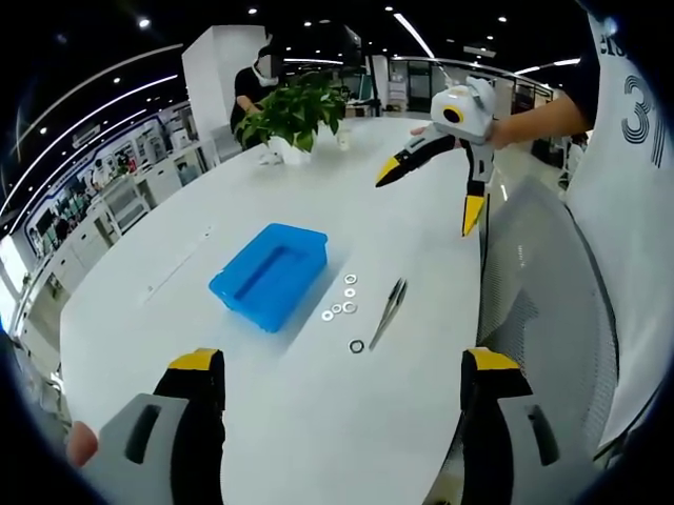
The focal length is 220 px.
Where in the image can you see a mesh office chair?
[548, 305]

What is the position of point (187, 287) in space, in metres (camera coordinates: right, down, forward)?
(-0.299, 0.067, 0.358)

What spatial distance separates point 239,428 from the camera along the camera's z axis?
0.585 feet

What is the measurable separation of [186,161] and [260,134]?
3.457m

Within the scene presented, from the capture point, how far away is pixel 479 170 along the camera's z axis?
23.8cm

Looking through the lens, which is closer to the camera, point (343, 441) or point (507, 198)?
point (343, 441)

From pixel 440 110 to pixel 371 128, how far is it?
1.147 m

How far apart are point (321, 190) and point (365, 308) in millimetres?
384

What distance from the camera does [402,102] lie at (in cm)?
500.3

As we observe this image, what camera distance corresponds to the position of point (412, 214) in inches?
17.98

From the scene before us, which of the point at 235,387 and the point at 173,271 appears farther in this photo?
the point at 173,271

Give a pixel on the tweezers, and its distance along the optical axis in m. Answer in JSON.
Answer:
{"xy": [388, 311], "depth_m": 0.290}

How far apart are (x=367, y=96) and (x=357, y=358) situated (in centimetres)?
196.8

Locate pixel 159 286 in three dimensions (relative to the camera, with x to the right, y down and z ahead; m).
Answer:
(-0.398, 0.073, 0.365)

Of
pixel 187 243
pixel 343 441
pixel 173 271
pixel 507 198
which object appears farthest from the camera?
pixel 187 243

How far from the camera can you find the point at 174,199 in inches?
29.95

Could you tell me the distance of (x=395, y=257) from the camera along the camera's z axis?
367 mm

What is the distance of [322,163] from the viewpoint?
2.477 feet

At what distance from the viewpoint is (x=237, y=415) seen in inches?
7.55
